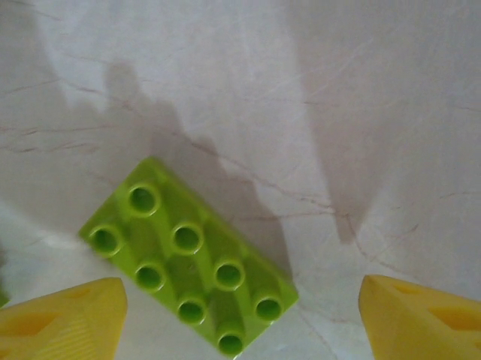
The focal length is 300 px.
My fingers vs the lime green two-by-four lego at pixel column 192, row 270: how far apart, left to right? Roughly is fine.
For the lime green two-by-four lego at pixel column 192, row 270: 15mm to the left.
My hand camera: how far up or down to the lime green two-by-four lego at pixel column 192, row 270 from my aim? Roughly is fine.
A correction of 11mm up.
